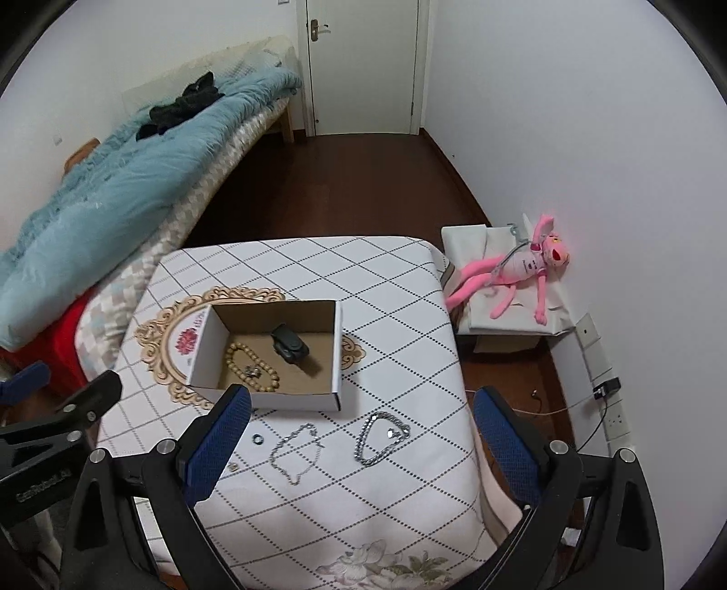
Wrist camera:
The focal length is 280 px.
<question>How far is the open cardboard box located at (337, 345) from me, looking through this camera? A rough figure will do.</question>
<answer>Along the camera's viewing axis, the open cardboard box located at (337, 345) is 305mm out.</answer>
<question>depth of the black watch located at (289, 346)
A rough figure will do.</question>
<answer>The distance between the lens and the black watch located at (289, 346) is 322mm.</answer>
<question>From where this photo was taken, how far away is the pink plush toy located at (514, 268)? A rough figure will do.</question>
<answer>Relative to the camera, the pink plush toy located at (514, 268) sits at a depth of 741mm.</answer>
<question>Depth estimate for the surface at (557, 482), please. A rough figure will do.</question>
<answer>The range from the camera to the surface at (557, 482) is 49mm.</answer>
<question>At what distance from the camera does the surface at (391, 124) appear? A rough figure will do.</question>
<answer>The camera sees the surface at (391, 124) at a depth of 1935mm.</answer>
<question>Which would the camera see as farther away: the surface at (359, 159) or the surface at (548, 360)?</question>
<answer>Checking the surface at (359, 159) against the surface at (548, 360), the farther from the camera turns out to be the surface at (359, 159).</answer>
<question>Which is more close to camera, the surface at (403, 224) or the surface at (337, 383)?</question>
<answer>Between the surface at (403, 224) and the surface at (337, 383), the one closer to the camera is the surface at (337, 383).</answer>
